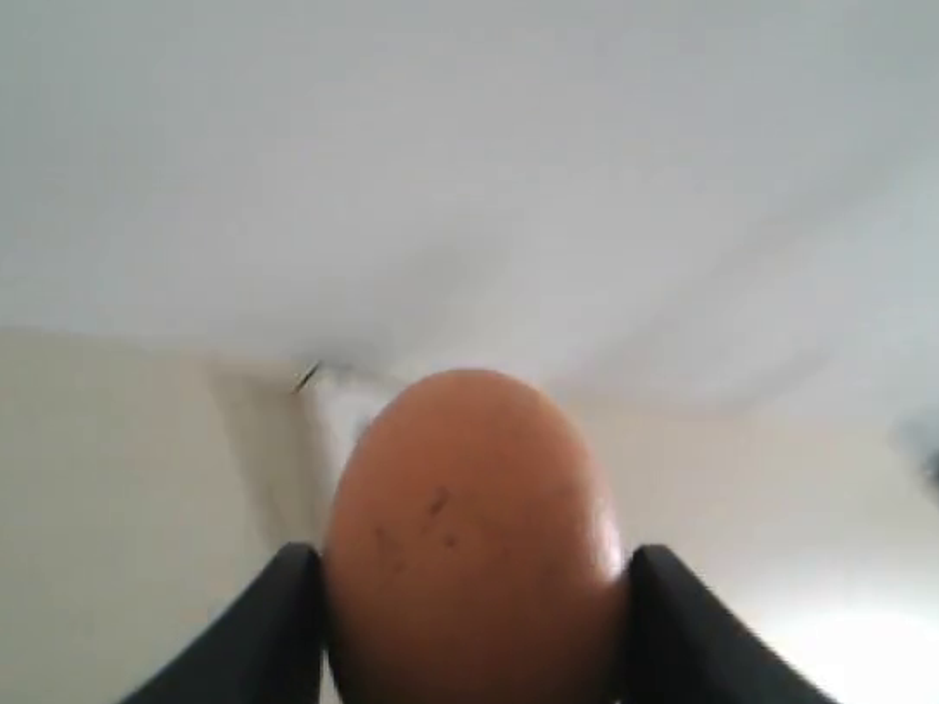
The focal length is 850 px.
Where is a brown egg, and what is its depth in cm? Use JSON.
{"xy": [474, 561], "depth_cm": 9.6}
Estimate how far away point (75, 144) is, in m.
0.395
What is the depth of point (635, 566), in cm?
11.3
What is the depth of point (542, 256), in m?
0.588
